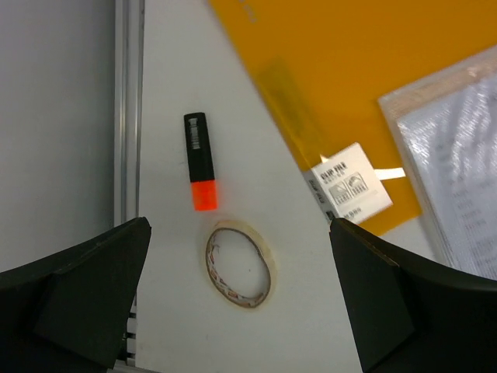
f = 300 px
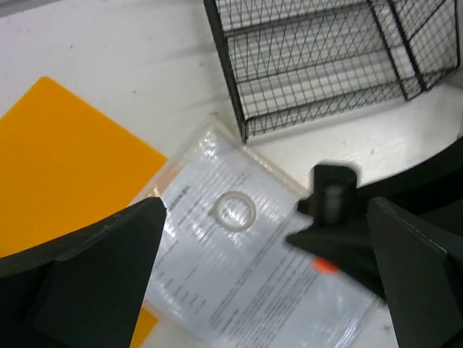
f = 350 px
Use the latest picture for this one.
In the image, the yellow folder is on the left.
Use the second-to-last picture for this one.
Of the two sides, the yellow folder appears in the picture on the right.
